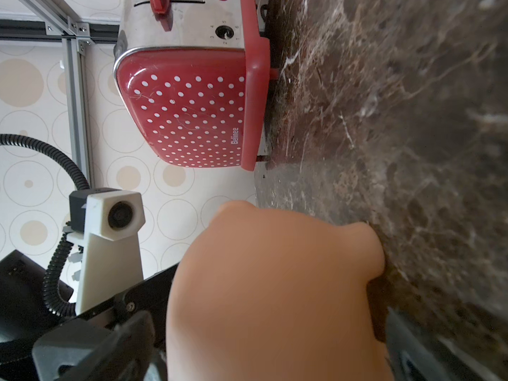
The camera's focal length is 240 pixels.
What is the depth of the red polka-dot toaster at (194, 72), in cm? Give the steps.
Physical span ≈ 17.4 cm
Edges: (114, 72), (270, 72)
Span in the image = 270 - 114 = 156 px
Distance = focal length × physical span / span in the image = 240 × 17.4 / 156 = 26.8 cm
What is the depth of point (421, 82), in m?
0.09
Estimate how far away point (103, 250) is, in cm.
17.9
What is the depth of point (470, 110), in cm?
6.9
